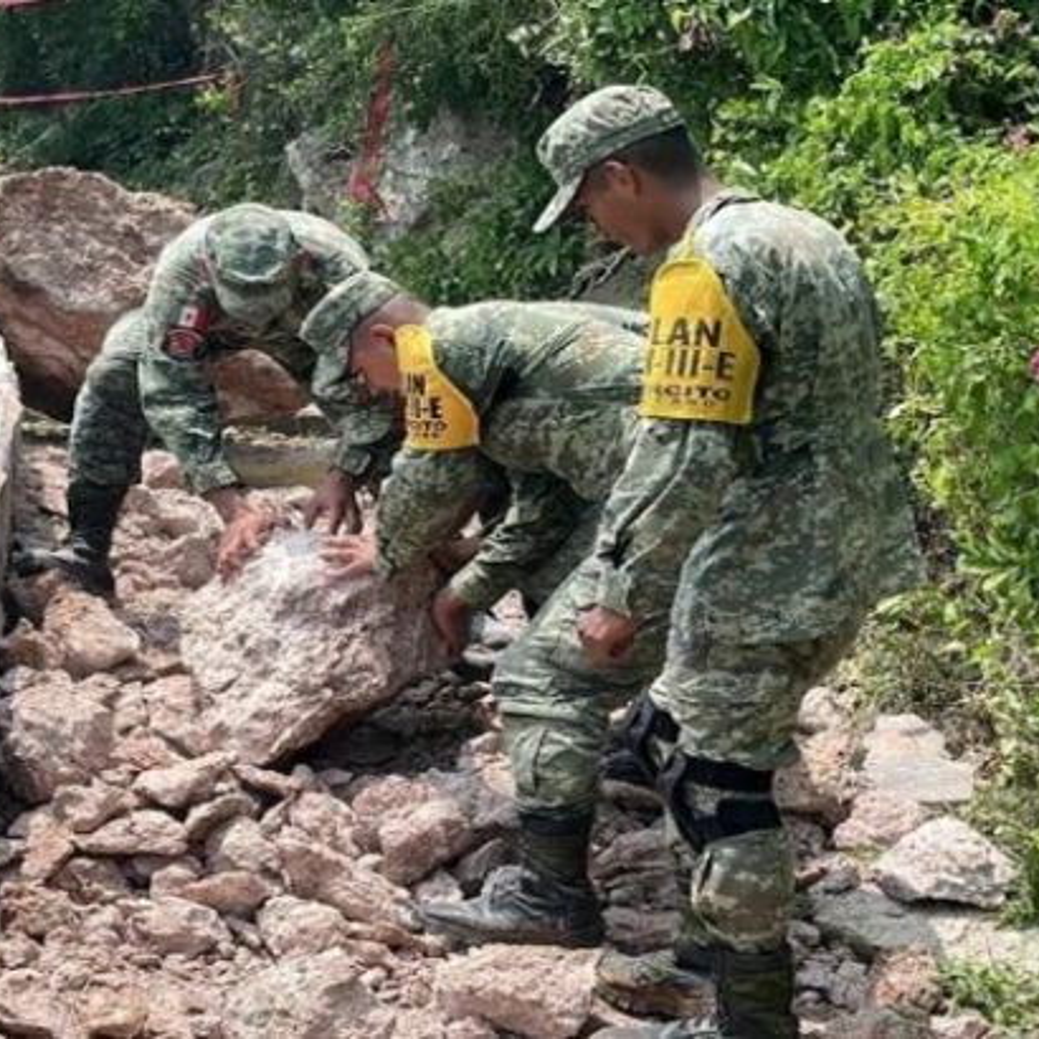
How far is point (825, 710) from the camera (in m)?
4.805
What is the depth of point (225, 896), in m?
3.850
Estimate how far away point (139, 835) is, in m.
3.992
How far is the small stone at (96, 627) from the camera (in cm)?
484.0
